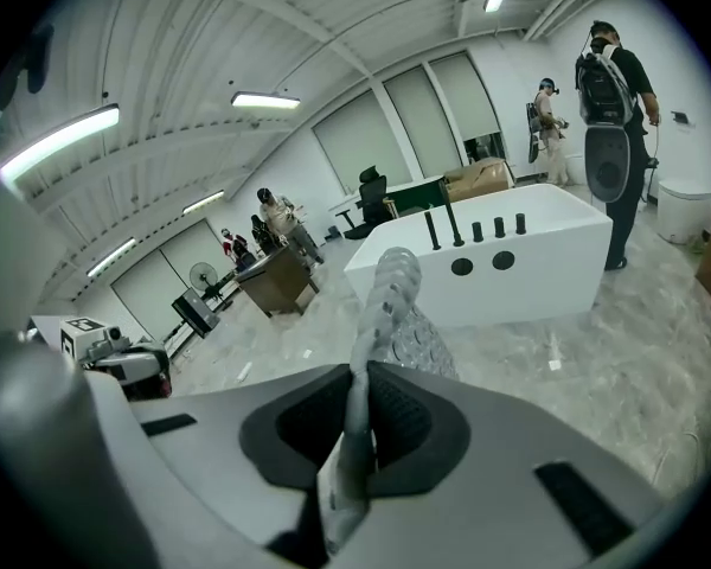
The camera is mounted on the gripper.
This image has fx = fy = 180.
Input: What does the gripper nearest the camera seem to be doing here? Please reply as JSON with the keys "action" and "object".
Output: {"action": "holding", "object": "translucent, twisted, textured item"}
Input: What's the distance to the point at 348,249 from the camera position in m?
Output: 3.30
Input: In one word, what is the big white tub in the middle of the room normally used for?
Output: Bathing
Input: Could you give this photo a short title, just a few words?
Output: Gripper view of a busy workroom
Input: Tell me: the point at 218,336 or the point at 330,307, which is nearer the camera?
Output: point at 330,307
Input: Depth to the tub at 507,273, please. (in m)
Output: 0.70
